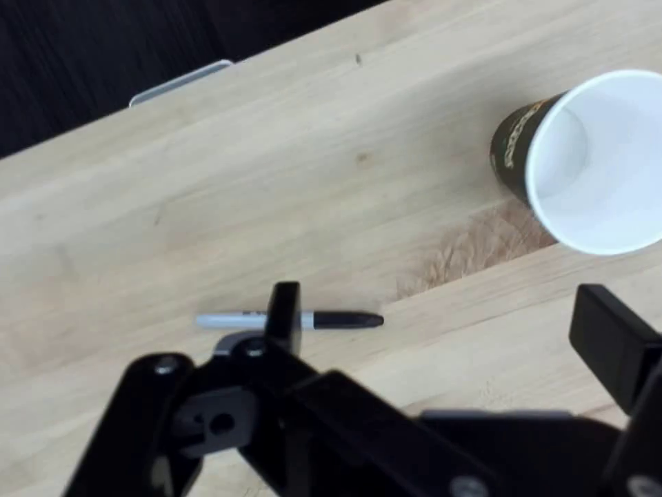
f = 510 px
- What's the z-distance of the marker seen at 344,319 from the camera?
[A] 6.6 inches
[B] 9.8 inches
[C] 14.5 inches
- C
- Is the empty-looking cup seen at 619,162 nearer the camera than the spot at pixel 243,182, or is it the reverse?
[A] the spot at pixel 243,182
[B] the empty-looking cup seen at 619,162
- B
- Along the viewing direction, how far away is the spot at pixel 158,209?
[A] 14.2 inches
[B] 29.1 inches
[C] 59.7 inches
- A
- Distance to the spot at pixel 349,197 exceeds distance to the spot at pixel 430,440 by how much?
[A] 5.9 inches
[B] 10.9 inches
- B
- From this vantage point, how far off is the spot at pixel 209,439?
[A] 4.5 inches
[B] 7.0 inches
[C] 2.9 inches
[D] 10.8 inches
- A
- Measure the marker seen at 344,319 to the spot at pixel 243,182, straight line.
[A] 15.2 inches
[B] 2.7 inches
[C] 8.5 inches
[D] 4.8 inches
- D
